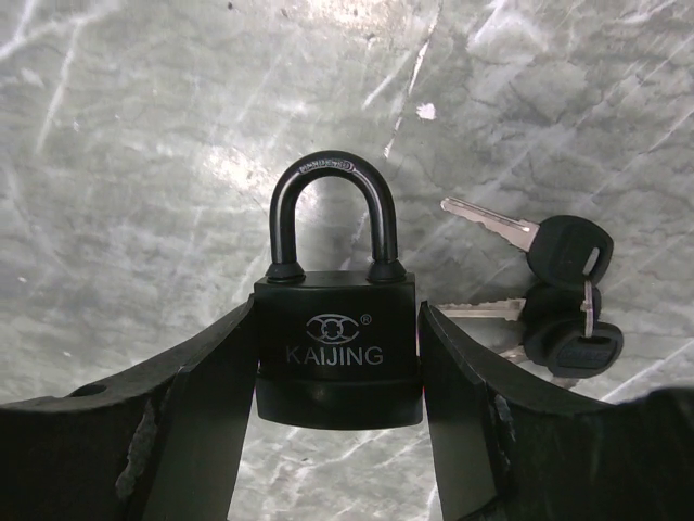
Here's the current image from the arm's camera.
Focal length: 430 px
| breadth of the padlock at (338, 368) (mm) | 51 |
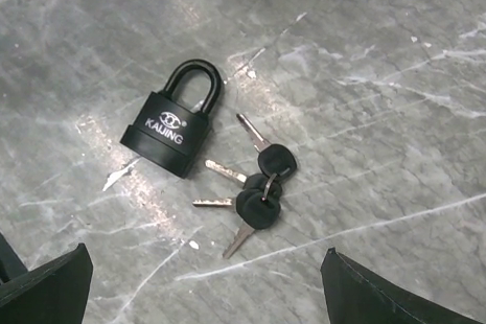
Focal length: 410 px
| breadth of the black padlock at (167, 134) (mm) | 51 |
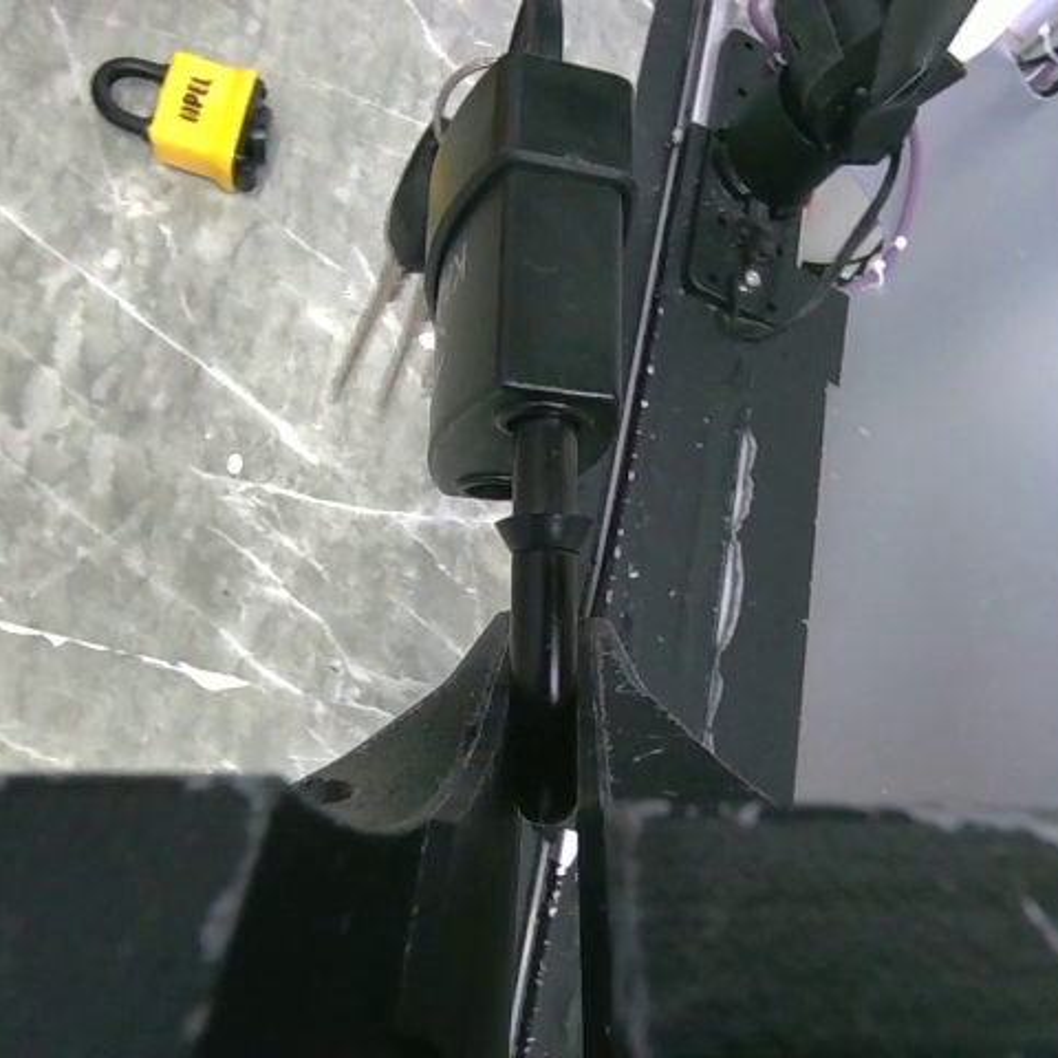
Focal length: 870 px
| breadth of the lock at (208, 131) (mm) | 47 |
